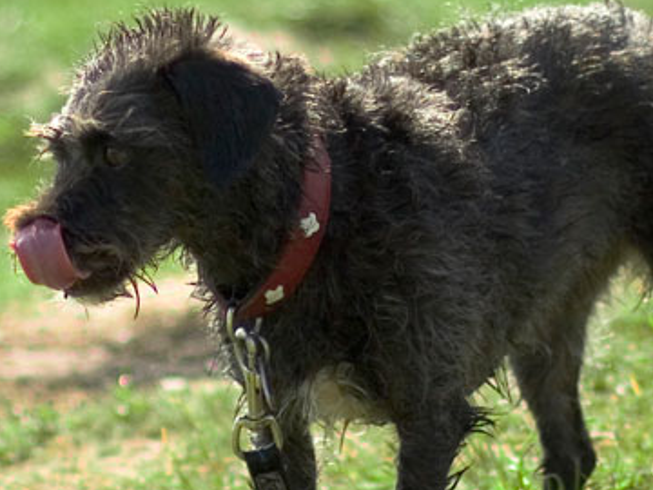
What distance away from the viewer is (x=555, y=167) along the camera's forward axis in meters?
4.79

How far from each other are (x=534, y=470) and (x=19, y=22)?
802cm

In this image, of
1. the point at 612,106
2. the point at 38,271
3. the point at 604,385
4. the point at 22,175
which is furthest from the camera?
the point at 22,175

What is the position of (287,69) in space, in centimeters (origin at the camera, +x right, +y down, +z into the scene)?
(-9, -42, 445)

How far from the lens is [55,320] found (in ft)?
25.3

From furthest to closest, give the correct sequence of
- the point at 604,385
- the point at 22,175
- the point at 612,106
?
the point at 22,175 > the point at 604,385 > the point at 612,106

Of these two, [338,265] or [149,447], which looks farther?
[149,447]

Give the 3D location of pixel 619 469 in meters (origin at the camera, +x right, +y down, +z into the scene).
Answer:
(0.84, 0.65, 5.44)

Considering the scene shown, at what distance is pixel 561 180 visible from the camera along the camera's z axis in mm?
4796

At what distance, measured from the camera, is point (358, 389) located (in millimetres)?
4428

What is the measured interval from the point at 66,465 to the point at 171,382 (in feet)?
2.26

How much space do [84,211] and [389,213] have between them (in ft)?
2.37

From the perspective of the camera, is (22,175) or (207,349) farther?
(22,175)

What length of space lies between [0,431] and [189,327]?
1.13 metres

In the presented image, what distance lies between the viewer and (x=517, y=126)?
4775mm

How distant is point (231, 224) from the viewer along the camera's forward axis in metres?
4.30

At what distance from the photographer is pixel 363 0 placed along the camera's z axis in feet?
38.1

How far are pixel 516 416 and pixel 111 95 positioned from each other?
234 centimetres

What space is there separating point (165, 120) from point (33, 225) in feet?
1.29

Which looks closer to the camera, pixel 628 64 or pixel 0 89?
pixel 628 64

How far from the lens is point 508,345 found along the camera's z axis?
4765mm

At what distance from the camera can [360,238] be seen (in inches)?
171

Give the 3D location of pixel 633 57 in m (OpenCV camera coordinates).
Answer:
(0.82, -0.50, 5.00)
